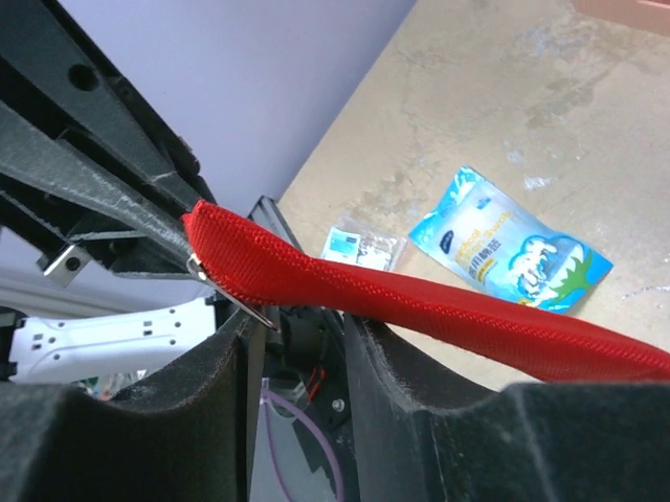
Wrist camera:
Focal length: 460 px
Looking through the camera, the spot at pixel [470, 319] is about 12 centimetres away.
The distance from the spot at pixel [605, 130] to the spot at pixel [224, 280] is 39 centimetres.
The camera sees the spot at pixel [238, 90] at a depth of 61 centimetres.
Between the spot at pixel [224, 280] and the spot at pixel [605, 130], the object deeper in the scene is the spot at pixel [605, 130].
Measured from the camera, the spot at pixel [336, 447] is 49 centimetres away.
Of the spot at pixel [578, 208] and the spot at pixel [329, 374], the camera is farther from the spot at pixel [329, 374].
